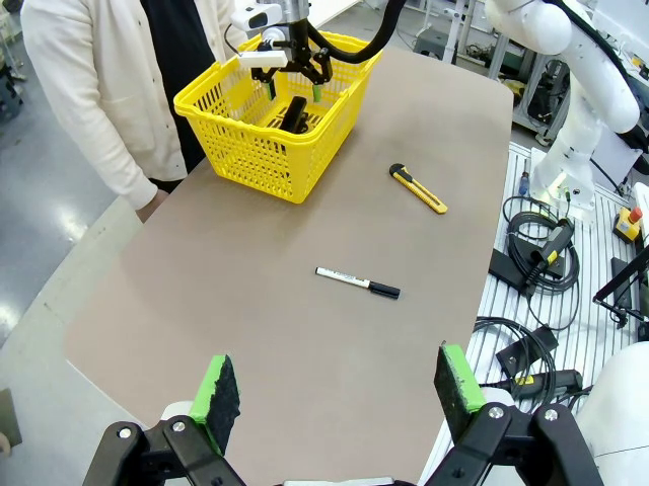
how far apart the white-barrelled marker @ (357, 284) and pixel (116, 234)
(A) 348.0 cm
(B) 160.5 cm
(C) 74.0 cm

B

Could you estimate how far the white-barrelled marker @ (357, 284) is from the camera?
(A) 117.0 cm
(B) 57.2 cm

B

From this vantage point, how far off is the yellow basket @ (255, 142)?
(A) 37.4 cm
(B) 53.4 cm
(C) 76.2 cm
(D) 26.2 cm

B

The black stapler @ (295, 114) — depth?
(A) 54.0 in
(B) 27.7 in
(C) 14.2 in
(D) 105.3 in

B

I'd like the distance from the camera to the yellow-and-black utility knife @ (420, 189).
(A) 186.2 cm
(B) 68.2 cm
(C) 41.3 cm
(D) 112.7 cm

B

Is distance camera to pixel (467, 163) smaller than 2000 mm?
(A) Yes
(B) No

A

